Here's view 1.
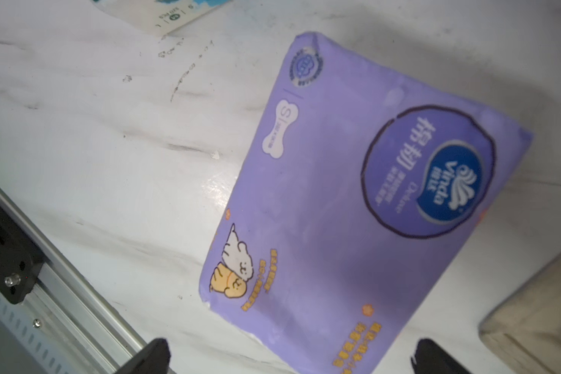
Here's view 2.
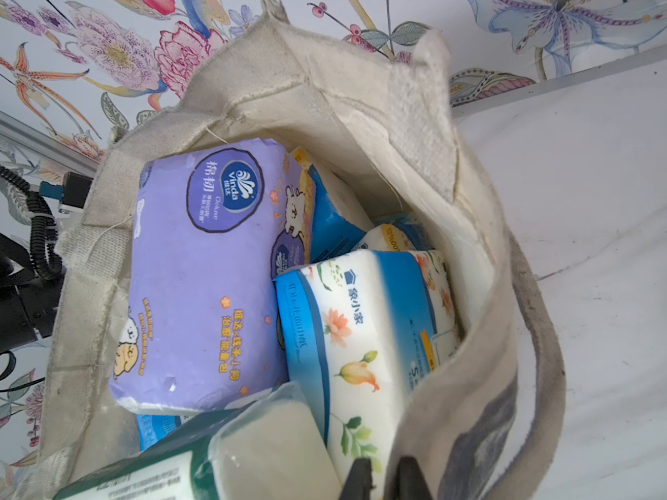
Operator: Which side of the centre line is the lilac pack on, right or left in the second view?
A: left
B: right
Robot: A
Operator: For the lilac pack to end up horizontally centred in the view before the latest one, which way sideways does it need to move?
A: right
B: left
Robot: B
